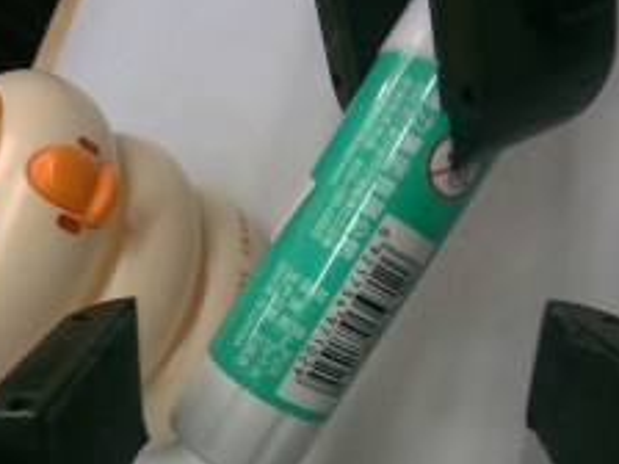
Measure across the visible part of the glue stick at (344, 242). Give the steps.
Real size ~ 2.2 cm
Edge pixels: (295, 214), (414, 284)
Apparent size = sqrt((414 - 295)**2 + (284 - 214)**2) = 138 px
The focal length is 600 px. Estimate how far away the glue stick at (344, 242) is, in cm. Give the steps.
Depth = focal length * real size / apparent size = 600 * 2.2 / 138 = 9.6 cm
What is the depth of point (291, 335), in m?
0.095
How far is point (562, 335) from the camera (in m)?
0.089
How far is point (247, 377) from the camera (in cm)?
9.7
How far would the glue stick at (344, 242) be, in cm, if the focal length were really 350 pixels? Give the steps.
Depth = focal length * real size / apparent size = 350 * 2.2 / 138 = 5.6 cm
